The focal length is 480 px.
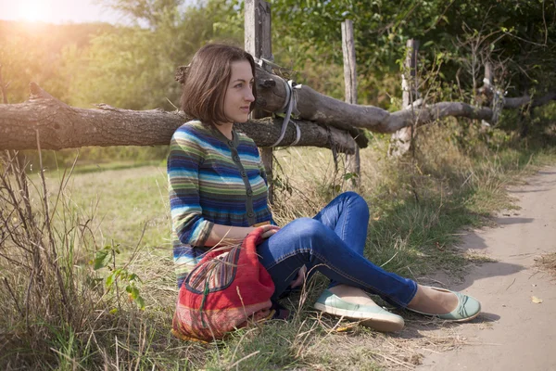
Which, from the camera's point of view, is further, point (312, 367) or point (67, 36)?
point (67, 36)

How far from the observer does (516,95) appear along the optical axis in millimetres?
10672

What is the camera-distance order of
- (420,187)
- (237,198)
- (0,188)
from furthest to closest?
(420,187) > (237,198) > (0,188)

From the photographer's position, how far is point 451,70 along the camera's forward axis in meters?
9.80

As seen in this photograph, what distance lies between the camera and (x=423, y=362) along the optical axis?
202 cm

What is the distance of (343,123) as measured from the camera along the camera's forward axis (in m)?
4.57

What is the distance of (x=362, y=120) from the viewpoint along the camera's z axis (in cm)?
495

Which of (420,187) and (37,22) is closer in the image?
(420,187)

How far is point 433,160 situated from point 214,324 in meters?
4.60

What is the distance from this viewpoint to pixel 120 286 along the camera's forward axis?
2.84m

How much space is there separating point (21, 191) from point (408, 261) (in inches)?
91.2

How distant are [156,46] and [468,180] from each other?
64.3 ft

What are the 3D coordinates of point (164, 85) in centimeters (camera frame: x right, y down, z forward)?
(-507, -445, 2148)

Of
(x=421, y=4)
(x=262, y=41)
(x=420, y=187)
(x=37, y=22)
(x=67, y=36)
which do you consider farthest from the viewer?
(x=67, y=36)

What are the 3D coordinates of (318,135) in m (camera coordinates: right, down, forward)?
(0.35, -0.43, 4.16)

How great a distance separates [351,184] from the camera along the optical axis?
15.4 feet

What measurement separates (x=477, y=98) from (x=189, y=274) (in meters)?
7.00

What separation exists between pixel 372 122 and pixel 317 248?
3306 mm

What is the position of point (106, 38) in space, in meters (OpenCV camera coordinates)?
(-9.22, -7.88, 25.78)

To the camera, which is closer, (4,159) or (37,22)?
(4,159)

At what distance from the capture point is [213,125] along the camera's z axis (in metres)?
2.47

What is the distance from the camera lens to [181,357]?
6.63 feet

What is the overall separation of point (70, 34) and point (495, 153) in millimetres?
40716
